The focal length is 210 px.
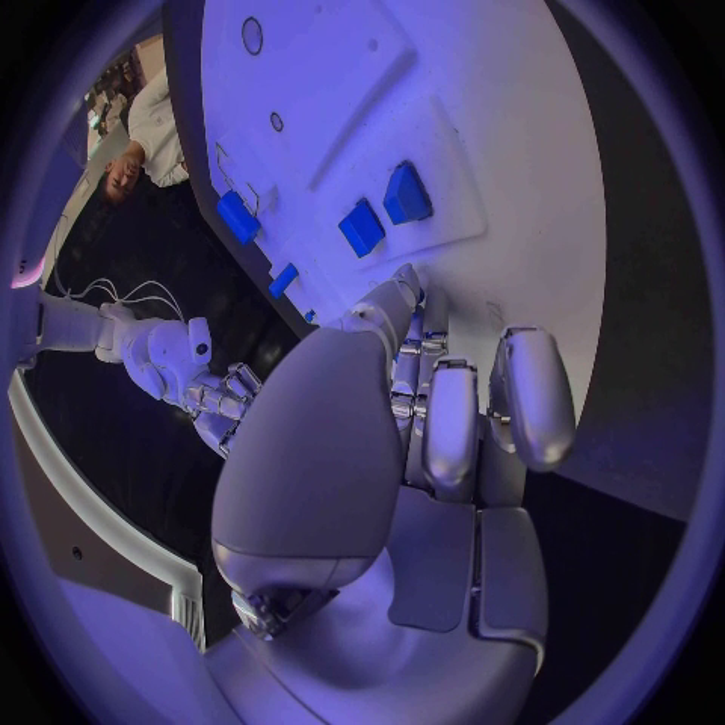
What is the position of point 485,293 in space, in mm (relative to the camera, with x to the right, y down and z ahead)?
(67, -31, 100)

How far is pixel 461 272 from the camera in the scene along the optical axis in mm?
102

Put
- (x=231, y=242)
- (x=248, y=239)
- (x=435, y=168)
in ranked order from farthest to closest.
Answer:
(x=231, y=242), (x=248, y=239), (x=435, y=168)

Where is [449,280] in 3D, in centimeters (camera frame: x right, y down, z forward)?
(4.9, -3.9, 11.1)

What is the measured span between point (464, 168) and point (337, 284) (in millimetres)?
163

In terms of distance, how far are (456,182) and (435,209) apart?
0.01 metres

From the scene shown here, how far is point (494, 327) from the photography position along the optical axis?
0.11 meters

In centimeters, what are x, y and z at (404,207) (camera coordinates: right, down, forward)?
(1.6, -5.1, 7.4)

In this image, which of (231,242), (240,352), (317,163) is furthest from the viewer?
(240,352)

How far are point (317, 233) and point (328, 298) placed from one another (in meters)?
0.08

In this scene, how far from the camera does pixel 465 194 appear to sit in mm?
68

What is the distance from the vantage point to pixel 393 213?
0.08 meters

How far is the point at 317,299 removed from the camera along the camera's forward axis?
10.24 inches

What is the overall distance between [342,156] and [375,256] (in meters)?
0.06

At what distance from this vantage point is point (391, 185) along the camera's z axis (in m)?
0.07

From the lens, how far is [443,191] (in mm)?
73

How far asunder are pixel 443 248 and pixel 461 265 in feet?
0.04

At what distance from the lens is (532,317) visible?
8.8 cm

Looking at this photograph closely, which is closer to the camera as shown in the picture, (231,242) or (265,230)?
(265,230)

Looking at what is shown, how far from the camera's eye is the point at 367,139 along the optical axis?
7.6 centimetres

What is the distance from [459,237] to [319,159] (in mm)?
88

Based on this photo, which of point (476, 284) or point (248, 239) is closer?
point (476, 284)
